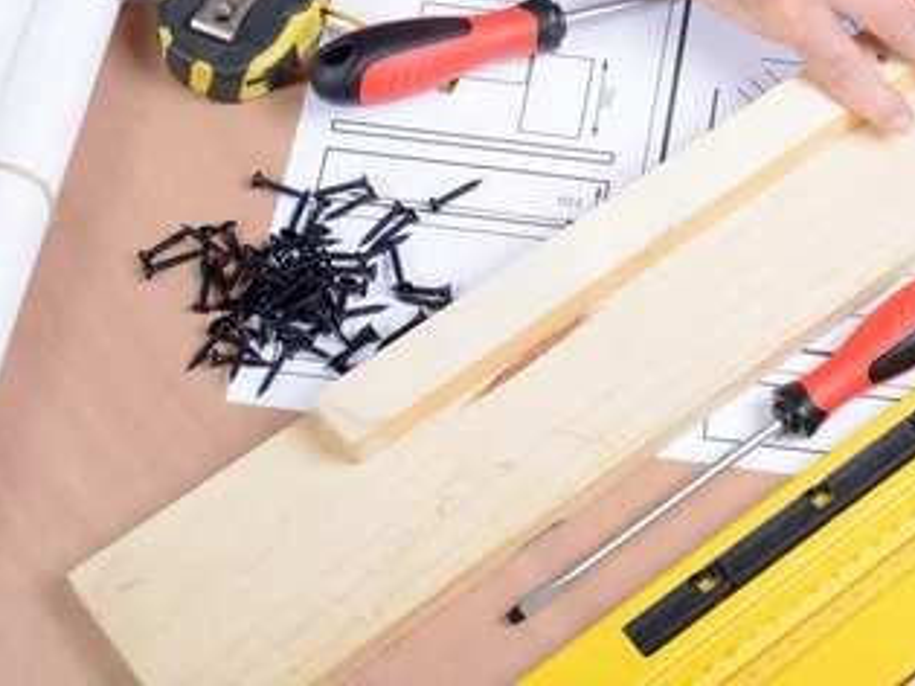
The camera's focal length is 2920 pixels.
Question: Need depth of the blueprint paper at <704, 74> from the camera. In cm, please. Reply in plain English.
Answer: The blueprint paper at <704, 74> lies at roughly 118.4 centimetres from the camera.

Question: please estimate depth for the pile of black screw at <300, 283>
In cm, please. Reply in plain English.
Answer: The range from the camera to the pile of black screw at <300, 283> is 112.1 centimetres.

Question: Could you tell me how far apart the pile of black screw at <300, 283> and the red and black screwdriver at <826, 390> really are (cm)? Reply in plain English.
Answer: The direct distance between the pile of black screw at <300, 283> and the red and black screwdriver at <826, 390> works out to 20.7 centimetres.

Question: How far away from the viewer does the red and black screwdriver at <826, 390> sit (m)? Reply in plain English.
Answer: The camera sees the red and black screwdriver at <826, 390> at a depth of 1.093 metres.

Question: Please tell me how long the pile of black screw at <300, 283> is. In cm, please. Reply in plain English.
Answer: From one end to the other, the pile of black screw at <300, 283> is roughly 13.2 centimetres.

